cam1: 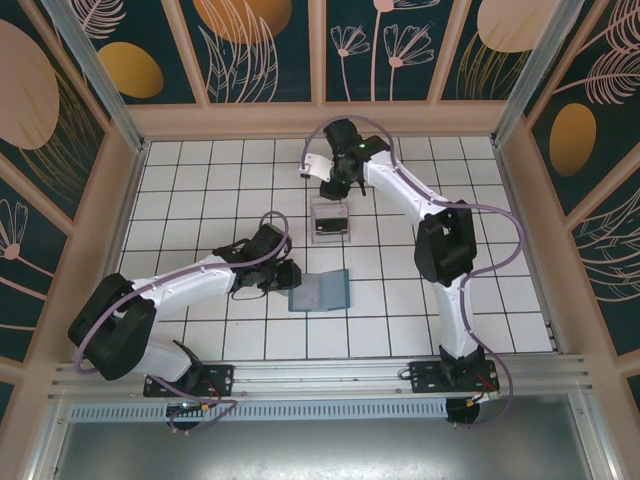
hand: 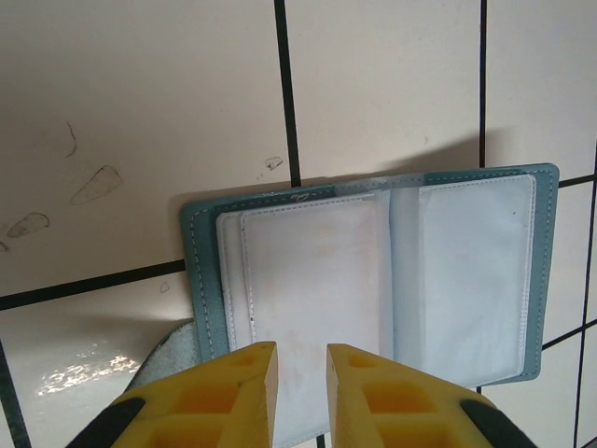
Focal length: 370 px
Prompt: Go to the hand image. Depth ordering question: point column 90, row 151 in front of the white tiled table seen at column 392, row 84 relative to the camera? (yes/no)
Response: Yes.

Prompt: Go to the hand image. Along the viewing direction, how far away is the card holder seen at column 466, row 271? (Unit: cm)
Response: 15.9 centimetres.

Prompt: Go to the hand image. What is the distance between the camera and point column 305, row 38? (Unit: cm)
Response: 13.0 centimetres.

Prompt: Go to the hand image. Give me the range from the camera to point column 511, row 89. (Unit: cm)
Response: 17.9 centimetres.

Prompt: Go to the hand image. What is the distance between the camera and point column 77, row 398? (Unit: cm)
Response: 11.6 centimetres.

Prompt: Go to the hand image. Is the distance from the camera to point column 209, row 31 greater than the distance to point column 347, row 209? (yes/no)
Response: No.

